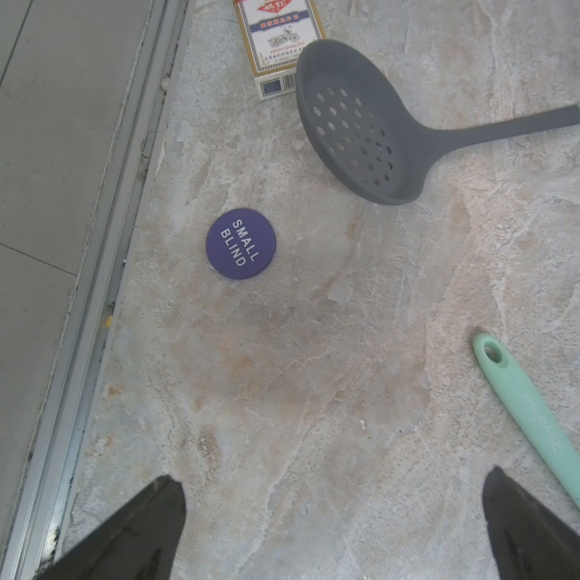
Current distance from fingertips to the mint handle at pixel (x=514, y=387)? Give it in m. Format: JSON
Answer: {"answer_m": 0.136}
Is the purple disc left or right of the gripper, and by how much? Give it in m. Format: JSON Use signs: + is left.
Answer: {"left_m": 0.064}
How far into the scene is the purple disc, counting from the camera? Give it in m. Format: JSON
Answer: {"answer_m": 0.218}
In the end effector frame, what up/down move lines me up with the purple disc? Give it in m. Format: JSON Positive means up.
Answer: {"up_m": 0.027}
